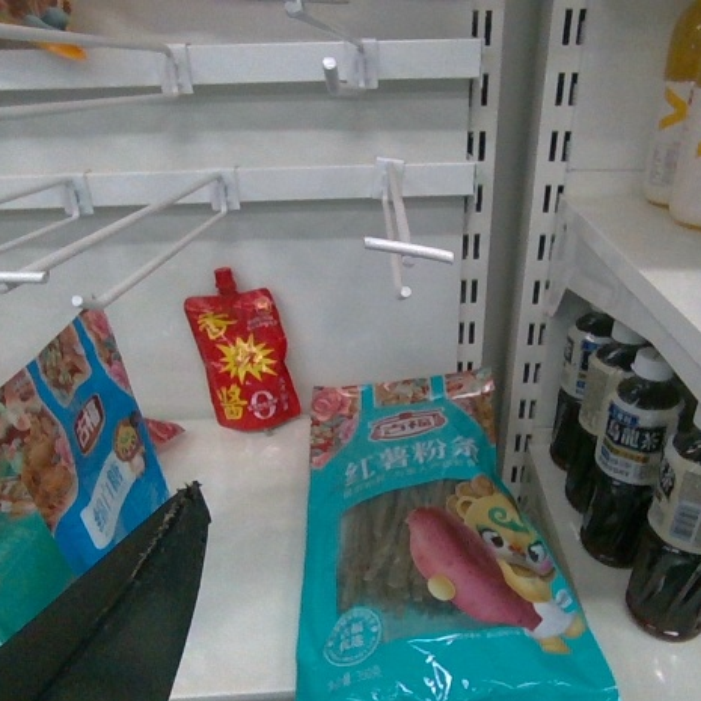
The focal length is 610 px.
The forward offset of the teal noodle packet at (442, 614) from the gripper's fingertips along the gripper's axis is 19 cm.
